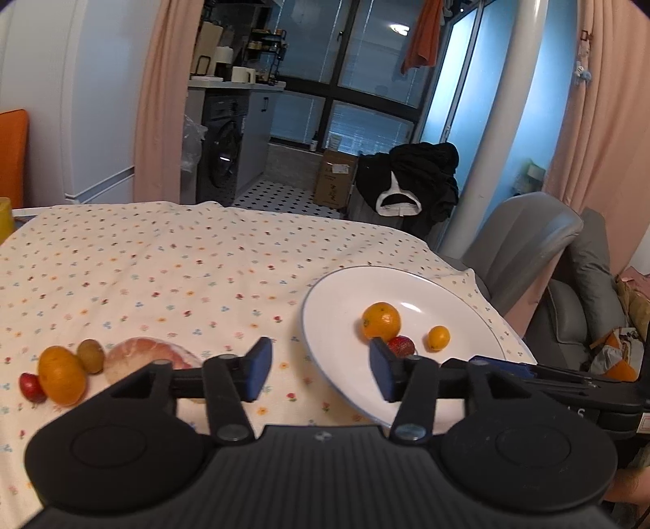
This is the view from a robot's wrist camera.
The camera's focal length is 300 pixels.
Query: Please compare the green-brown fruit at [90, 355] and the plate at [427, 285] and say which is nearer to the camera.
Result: the green-brown fruit
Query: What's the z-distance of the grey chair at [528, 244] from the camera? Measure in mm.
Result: 881 mm
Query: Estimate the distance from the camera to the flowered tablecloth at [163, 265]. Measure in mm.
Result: 308 mm
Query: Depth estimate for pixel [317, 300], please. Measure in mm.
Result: 275 mm
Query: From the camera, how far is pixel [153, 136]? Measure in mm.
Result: 929 mm
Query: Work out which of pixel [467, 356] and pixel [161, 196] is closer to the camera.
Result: pixel [467, 356]
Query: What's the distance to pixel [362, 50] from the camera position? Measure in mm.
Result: 2095 mm
